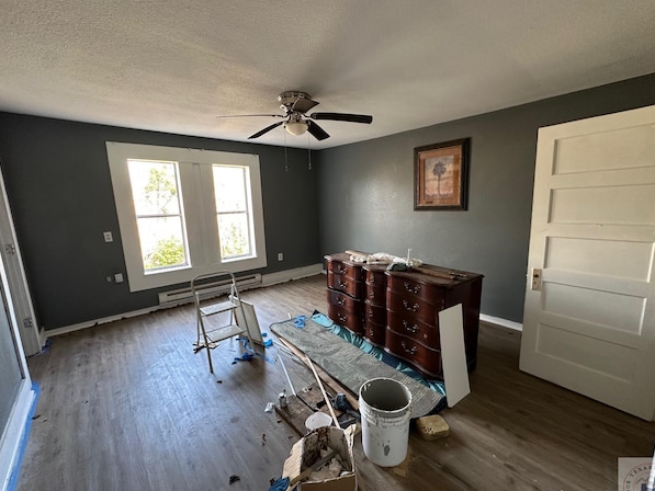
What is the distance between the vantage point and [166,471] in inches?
65.2

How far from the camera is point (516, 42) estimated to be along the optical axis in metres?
1.76

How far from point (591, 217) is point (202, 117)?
12.1ft

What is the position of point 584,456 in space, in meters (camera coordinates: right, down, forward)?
(1.52, 1.26, 1.64)

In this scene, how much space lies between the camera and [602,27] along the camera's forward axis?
1.61 meters

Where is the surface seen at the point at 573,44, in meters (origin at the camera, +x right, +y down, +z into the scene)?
(1.53, -1.25, 1.79)

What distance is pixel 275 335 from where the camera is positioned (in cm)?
329

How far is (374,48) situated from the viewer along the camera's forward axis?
1792mm

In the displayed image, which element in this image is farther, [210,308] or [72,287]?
[72,287]

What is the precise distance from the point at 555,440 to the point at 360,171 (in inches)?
161

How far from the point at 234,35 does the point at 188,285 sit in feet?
11.9

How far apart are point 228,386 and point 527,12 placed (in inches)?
126

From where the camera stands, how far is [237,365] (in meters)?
2.74

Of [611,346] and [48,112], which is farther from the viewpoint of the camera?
[48,112]

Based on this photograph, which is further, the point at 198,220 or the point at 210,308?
the point at 198,220

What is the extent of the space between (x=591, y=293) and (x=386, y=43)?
2223 millimetres

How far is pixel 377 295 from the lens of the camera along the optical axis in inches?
112

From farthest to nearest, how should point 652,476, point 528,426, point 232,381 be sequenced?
point 232,381, point 528,426, point 652,476

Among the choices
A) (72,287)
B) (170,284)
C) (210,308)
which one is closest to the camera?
(210,308)

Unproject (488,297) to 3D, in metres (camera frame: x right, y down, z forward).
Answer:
(1.97, 0.64, 3.44)

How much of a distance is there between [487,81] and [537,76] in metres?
0.35

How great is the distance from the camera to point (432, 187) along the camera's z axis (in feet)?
12.6

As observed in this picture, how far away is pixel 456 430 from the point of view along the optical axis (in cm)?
189
